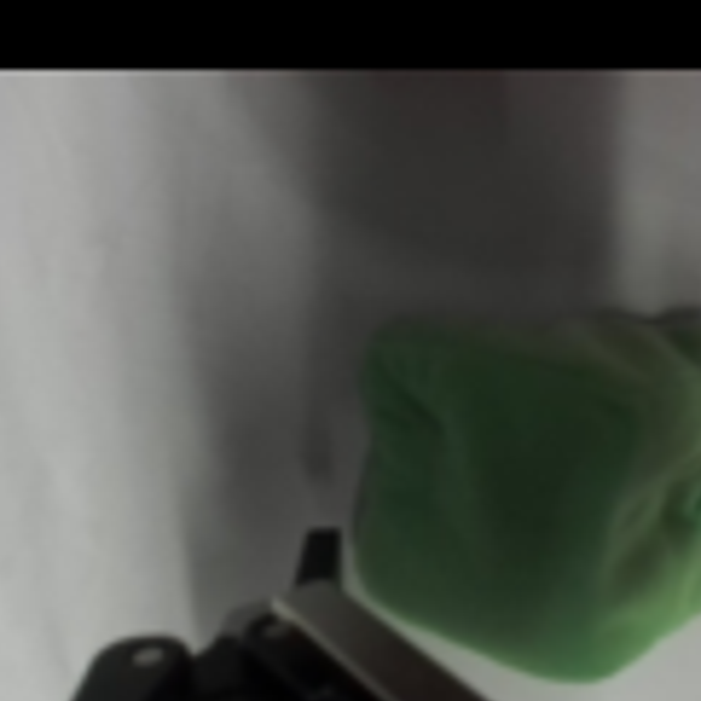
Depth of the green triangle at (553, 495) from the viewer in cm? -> 14.1
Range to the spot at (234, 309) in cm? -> 18.0
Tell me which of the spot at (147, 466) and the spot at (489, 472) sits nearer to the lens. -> spot at (489, 472)
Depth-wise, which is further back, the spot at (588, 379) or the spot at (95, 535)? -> spot at (95, 535)
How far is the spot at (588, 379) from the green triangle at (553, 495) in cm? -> 2.5
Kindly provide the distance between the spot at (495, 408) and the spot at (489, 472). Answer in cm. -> 1.4
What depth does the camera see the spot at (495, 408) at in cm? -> 14.8
